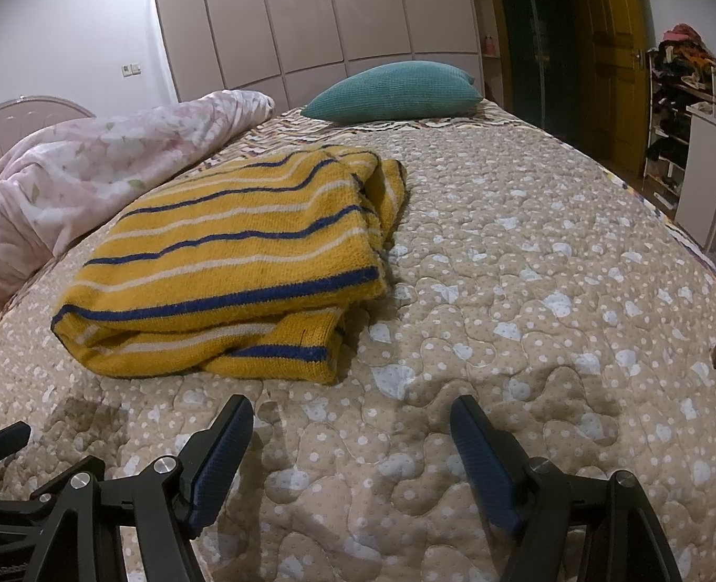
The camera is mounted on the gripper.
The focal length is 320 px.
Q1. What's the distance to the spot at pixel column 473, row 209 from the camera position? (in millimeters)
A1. 193 mm

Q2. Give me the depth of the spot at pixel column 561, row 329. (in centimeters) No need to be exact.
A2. 10 cm

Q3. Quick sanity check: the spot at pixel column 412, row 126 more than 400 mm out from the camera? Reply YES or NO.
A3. YES

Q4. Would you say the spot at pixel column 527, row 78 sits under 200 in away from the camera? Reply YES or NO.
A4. YES

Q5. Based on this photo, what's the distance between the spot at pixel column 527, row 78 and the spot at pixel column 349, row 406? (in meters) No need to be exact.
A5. 3.04 m

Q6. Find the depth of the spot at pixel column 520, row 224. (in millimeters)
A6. 170 mm

